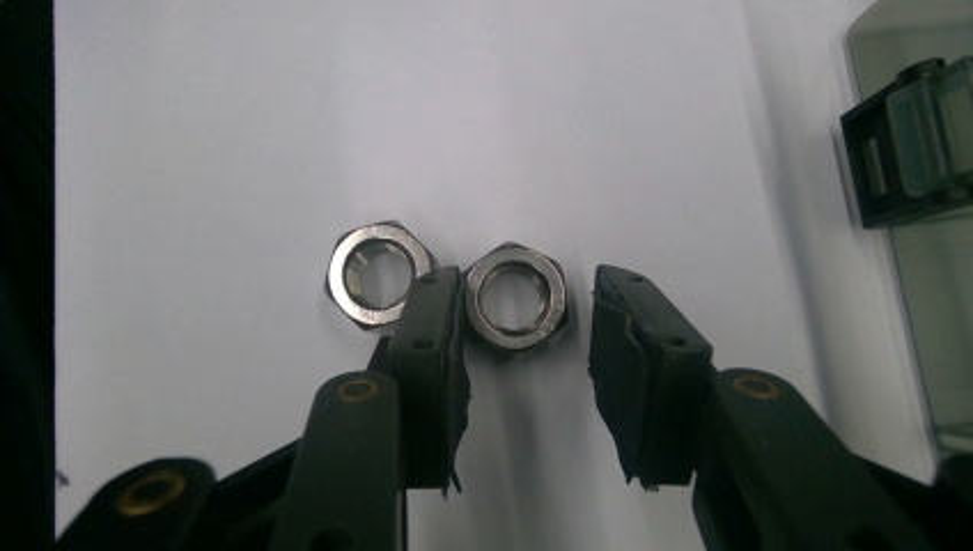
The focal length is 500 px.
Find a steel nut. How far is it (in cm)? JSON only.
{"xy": [512, 258], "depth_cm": 9.1}
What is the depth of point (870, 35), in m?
0.121
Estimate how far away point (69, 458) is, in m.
0.108
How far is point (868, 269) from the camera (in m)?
0.113
